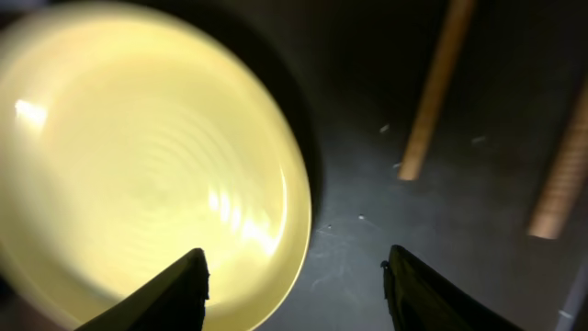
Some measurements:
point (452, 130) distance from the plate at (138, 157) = 159mm.
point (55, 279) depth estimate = 185mm.
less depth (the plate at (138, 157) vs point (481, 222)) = Point (481, 222).
